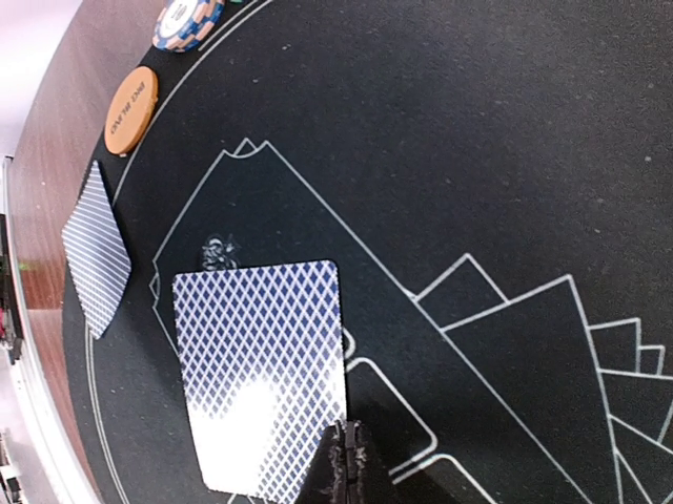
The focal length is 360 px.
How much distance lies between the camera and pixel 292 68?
0.110 meters

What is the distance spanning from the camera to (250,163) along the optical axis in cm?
11.6

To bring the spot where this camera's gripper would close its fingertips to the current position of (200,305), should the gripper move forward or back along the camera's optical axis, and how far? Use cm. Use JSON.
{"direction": "forward", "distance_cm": 2.4}

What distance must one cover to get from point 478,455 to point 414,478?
2.0 centimetres

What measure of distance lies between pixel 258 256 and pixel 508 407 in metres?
0.085

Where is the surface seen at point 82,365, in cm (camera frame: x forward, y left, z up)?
(17.6, 16.4, -7.4)

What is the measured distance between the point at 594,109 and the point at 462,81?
0.036 metres

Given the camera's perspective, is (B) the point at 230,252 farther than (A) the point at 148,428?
No

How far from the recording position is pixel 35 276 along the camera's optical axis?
9.32 inches

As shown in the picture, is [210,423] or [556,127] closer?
[556,127]

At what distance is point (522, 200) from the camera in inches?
3.06

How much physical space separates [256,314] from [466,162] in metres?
0.075

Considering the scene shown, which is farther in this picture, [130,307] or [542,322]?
[130,307]

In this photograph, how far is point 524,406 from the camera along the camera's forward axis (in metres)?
0.074

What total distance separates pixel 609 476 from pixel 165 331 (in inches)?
6.34

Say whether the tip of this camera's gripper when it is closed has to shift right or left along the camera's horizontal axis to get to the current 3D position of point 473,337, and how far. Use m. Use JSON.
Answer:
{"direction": "right", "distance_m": 0.031}

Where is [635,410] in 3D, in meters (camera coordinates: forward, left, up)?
(0.060, -0.072, -0.039)

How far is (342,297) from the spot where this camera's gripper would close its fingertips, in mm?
42

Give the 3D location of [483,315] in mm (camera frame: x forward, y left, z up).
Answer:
(81, -34, -16)

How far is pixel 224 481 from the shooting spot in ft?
0.361

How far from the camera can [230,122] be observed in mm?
121

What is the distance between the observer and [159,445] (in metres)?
0.136

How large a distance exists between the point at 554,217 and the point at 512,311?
0.024 metres

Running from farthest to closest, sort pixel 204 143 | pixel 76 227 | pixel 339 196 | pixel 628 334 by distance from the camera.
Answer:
pixel 76 227
pixel 204 143
pixel 339 196
pixel 628 334

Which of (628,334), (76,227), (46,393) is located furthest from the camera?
(46,393)

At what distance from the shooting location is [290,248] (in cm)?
10.6

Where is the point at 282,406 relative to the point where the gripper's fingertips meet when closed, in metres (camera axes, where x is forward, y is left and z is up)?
(0.010, 0.020, 0.006)
